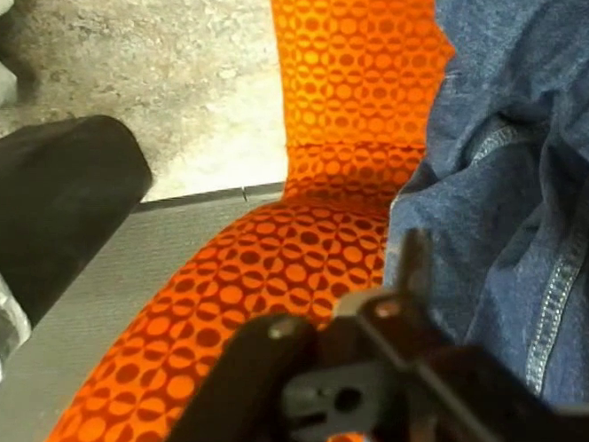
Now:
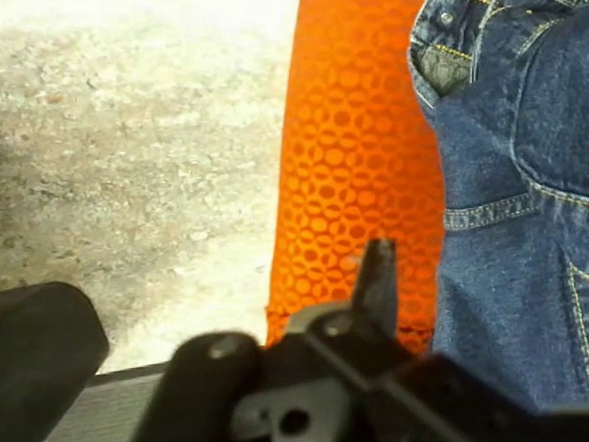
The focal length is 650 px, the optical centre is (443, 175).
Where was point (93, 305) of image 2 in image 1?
[135, 138]
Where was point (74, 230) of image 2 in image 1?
[112, 65]
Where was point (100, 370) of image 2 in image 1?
[145, 198]
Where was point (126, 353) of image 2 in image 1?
[168, 183]
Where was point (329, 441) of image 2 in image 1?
on the gripper
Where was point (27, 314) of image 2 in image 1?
[75, 142]
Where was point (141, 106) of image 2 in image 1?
out of view
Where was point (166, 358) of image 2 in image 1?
[204, 190]
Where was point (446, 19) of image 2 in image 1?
out of view
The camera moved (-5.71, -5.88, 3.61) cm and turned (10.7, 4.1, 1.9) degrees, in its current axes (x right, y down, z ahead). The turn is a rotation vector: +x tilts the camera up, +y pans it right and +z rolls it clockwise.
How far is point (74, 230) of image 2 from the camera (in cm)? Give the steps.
In image 1: (112, 65)
Lens distortion: small
Without the rotation = (112, 65) rotated by (-10.7, -4.1, -1.9) degrees = (54, 198)
Disparity in y = 198 - 230 = -32 px
Pixels from centre = 198 - 175 = 23 px
Depth = (focal length * move down - pixels from centre * move ahead) / disparity = (650 * (-5.88) - 23 * 3.61) / (-32) = (-3822 - 83.03) / (-32) = -3905.03 / (-32) = 122.0 cm
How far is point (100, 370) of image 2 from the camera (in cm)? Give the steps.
In image 1: (145, 198)
Lens distortion: small
Without the rotation = (145, 198) rotated by (-10.7, -4.1, -1.9) degrees = (81, 337)
Disparity in y = 337 - 370 = -33 px
Pixels from centre = 337 - 175 = 162 px
Depth = (focal length * move down - pixels from centre * move ahead) / disparity = (650 * (-5.88) - 162 * 3.61) / (-33) = (-3822 - 584.82) / (-33) = -4406.82 / (-33) = 133.5 cm
